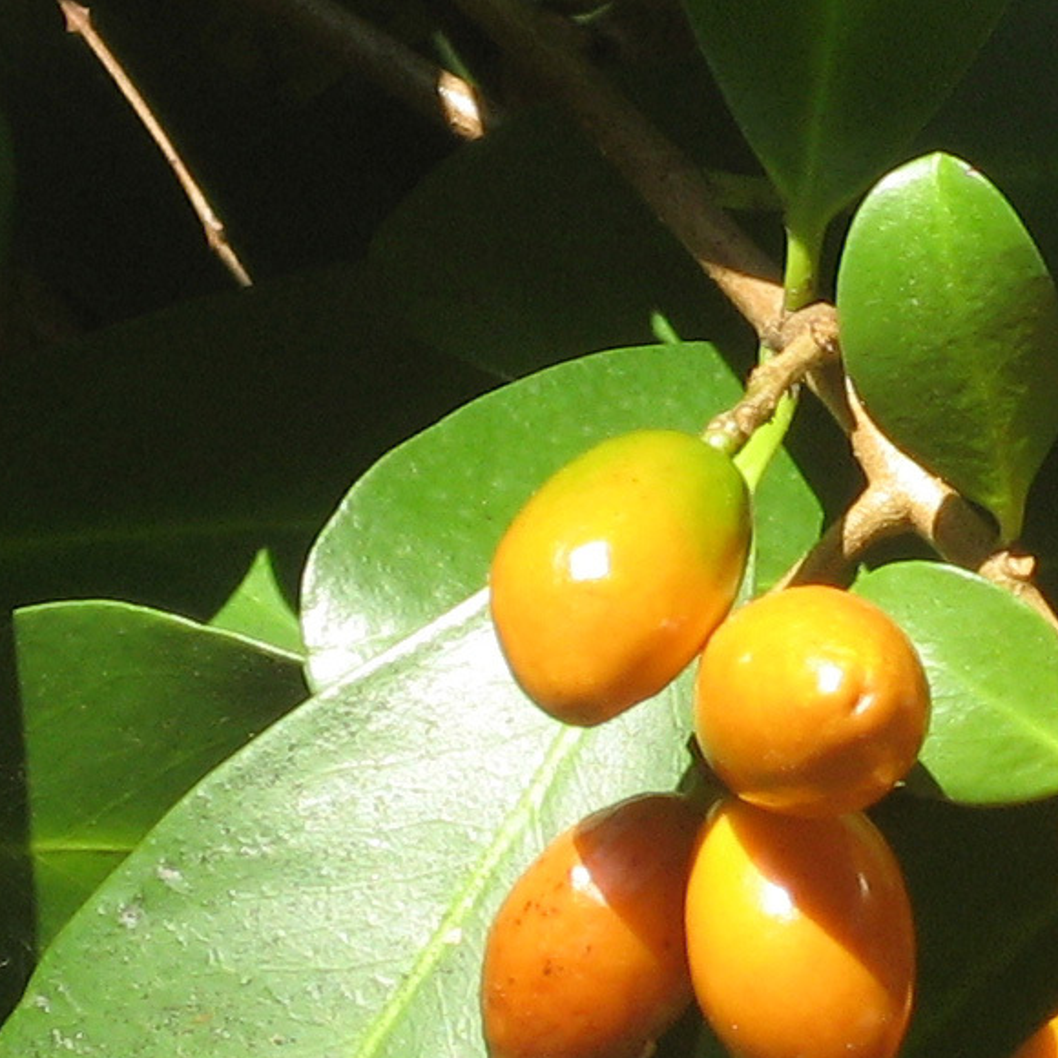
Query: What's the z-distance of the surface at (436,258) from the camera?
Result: 414 millimetres.
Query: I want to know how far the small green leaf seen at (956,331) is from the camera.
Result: 332 millimetres.
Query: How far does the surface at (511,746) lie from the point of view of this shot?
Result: 355 millimetres.
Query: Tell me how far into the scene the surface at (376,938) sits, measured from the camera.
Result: 349 millimetres.
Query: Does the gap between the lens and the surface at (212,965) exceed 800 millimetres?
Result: No.
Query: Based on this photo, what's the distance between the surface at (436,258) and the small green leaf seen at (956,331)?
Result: 97 millimetres.
